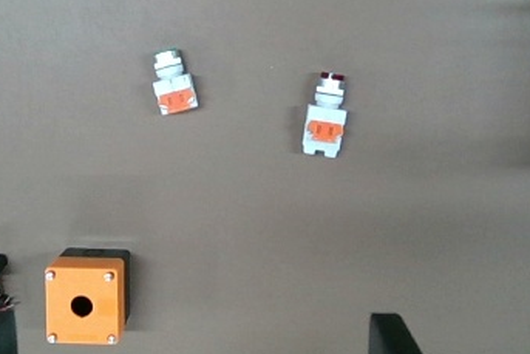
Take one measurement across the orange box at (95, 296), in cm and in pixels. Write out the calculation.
Real size: about 7.9 cm
Edge pixels: (47, 296), (129, 296)
Size in the image = 129 - 47 = 82 px
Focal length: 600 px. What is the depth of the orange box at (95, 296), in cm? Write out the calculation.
Distance from the camera = focal length * real size / size in the image = 600 * 7.9 / 82 = 57.8 cm
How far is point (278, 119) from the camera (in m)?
0.62
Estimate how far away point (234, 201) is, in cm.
63.1
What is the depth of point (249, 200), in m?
0.63
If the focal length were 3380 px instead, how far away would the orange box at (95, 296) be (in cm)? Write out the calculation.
Distance from the camera = focal length * real size / size in the image = 3380 * 7.9 / 82 = 325.6 cm
